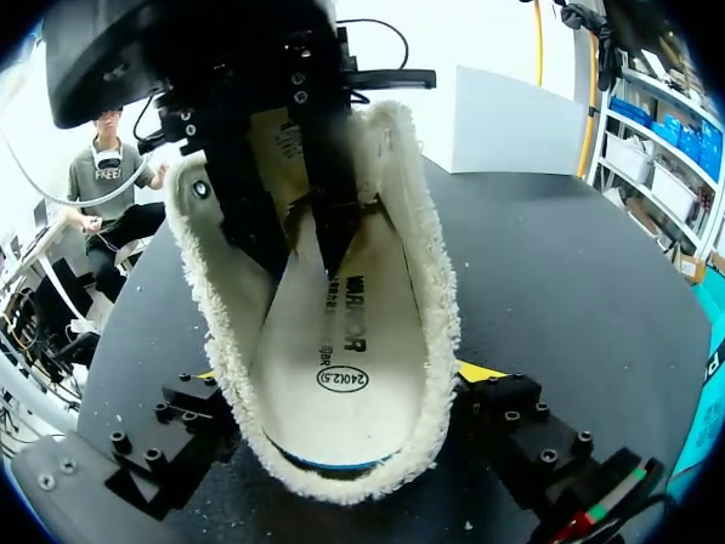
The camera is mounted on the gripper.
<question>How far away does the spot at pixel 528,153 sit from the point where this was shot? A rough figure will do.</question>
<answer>about 29 centimetres</answer>
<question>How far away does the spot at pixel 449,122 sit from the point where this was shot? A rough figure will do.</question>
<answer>about 26 centimetres</answer>
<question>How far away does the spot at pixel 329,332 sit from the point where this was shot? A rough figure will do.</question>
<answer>about 11 centimetres</answer>
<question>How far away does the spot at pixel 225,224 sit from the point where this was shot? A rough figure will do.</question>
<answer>about 11 centimetres</answer>
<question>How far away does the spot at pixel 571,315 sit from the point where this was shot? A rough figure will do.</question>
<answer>about 13 centimetres</answer>
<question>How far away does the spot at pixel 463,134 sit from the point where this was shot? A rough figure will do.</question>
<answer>about 26 centimetres</answer>
